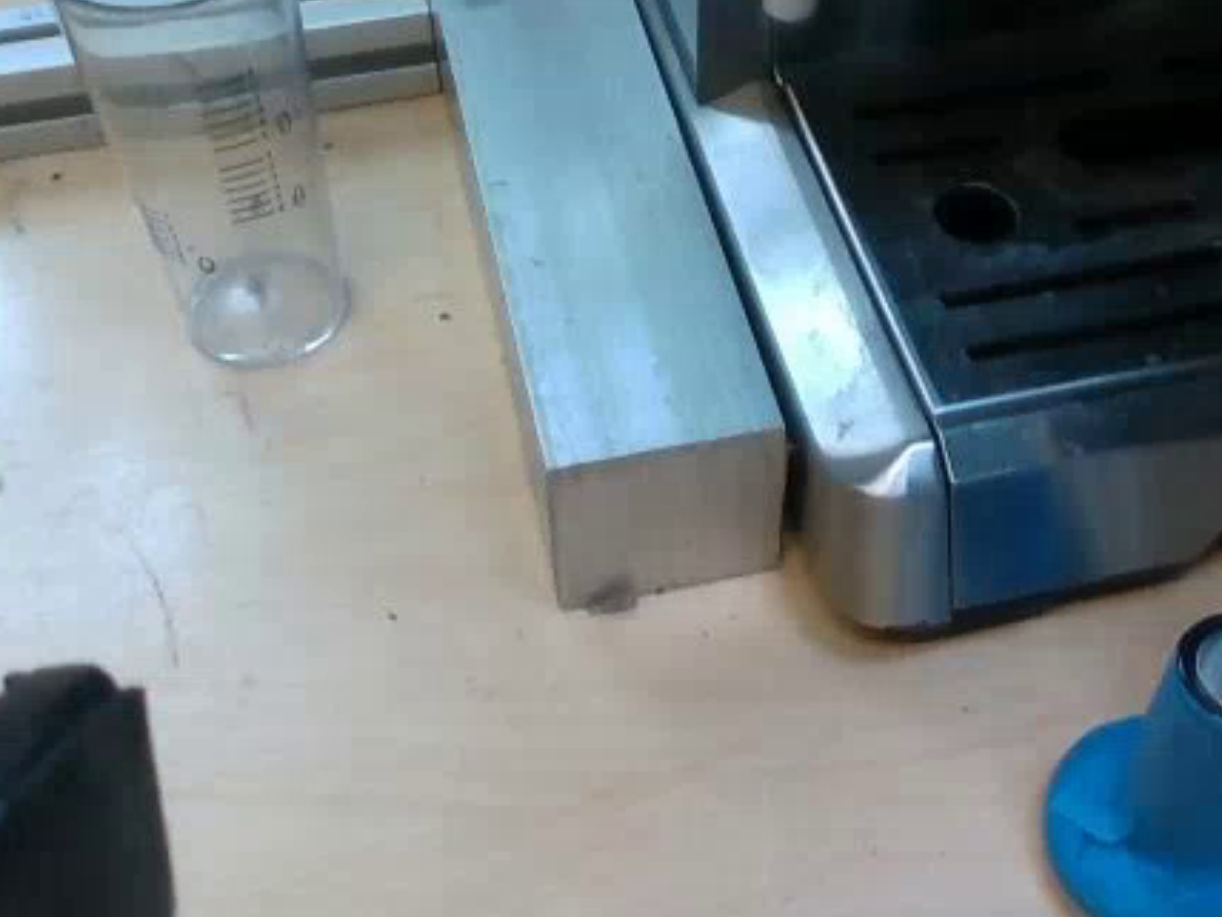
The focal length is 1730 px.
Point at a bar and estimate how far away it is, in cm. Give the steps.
Pixel: (586, 235)
Opposite edges: (466, 140), (666, 96)
Size in the image = √((666 − 466)² + (140 − 96)²) = 205 px
Actual size ≈ 5.0 cm
Depth = focal length × actual size / size in the image = 1730 × 5.0 / 205 = 42.2 cm
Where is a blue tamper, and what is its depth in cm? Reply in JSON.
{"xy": [1157, 807], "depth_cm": 31.8}
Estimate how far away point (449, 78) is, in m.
0.445
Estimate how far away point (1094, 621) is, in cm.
38.3
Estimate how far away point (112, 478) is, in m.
0.410
